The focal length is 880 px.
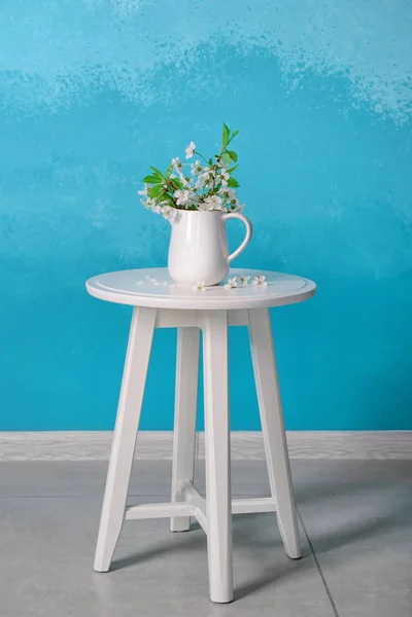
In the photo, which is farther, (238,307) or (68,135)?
(68,135)

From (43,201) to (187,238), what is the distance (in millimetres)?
870

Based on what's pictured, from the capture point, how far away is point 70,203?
2.55 meters

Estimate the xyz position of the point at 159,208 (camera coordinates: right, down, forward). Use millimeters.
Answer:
(-98, -211, 1839)

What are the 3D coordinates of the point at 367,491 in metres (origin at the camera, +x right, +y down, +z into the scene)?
(0.45, 0.51, 2.43)

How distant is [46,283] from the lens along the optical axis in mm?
2590

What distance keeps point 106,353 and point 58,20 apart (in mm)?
971

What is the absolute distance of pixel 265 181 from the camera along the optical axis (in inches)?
101

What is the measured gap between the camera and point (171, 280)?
1.91 m

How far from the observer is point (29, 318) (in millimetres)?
2604

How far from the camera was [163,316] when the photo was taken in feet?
5.89

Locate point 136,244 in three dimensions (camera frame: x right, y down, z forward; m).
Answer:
(-0.20, -0.19, 2.58)

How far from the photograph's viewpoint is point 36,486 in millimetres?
2416

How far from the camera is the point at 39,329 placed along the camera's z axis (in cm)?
261

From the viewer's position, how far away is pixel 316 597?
1.78m

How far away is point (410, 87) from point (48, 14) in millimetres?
1060

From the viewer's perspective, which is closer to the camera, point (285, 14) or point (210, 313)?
point (210, 313)

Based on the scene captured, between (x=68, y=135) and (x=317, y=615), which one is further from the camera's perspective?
(x=68, y=135)

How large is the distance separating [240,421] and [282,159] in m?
0.80

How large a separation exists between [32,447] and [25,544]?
0.63m

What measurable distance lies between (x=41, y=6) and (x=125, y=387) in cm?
125
